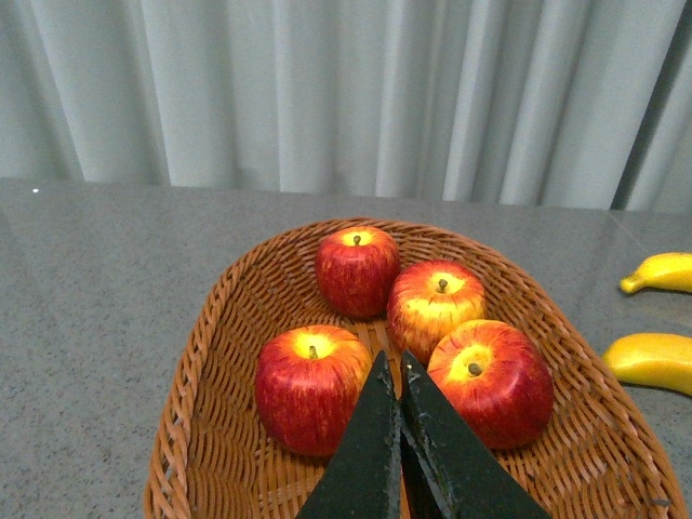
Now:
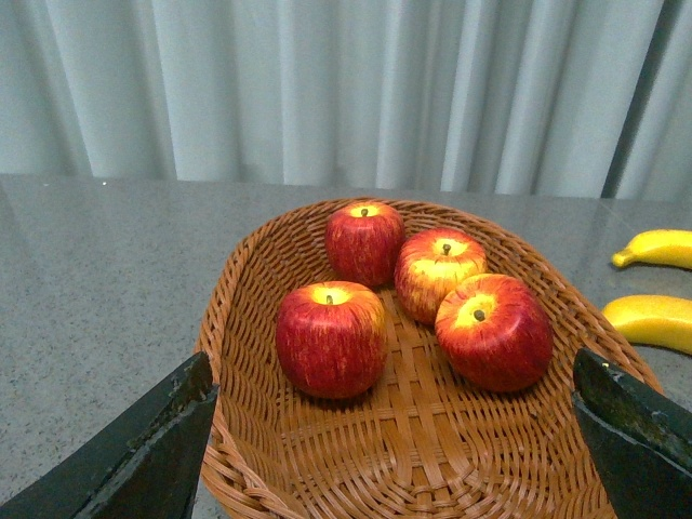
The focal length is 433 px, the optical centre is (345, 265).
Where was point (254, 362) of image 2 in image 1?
[232, 413]
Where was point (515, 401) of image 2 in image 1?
[511, 458]
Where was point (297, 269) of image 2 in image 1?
[286, 297]
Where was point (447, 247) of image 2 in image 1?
[443, 282]
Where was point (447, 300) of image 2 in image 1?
[440, 347]
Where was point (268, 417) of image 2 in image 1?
[245, 478]
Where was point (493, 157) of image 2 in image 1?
[499, 164]
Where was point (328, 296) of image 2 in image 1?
[311, 347]
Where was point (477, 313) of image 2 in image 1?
[472, 366]
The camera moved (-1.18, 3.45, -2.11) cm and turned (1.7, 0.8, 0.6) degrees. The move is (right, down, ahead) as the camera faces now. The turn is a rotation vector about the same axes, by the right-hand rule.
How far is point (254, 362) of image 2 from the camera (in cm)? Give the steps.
In image 1: (232, 413)
Lens distortion: small
Corrected for the turn = (232, 413) rotated by (-1.7, -0.8, -0.6) degrees = (226, 429)
Parallax in y = 429 - 362 = 67 px
Pixels from centre = 429 - 265 = 164 px
Depth = (focal length * move down - pixels from centre * move ahead) / parallax = (433 * 3.45 - 164 * (-2.11)) / 67 = (1493.85 - (-346.04)) / 67 = 1839.89 / 67 = 27.5 cm
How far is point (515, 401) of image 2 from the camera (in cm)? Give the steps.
In image 1: (511, 458)
Lens distortion: small
Corrected for the turn = (511, 458) rotated by (-1.7, -0.8, -0.6) degrees = (508, 471)
Parallax in y = 471 - 401 = 70 px
Pixels from centre = 471 - 265 = 206 px
Depth = (focal length * move down - pixels from centre * move ahead) / parallax = (433 * 3.45 - 206 * (-2.11)) / 70 = (1493.85 - (-434.66)) / 70 = 1928.51 / 70 = 27.6 cm
